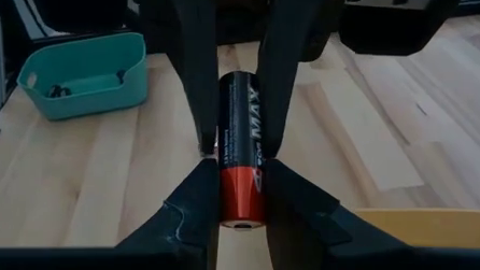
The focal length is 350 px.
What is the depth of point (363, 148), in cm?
34.8
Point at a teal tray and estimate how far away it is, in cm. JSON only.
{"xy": [79, 65], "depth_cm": 48.8}
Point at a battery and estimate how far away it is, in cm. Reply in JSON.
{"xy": [239, 129], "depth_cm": 10.5}
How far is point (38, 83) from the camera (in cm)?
45.9
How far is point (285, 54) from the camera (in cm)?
11.6
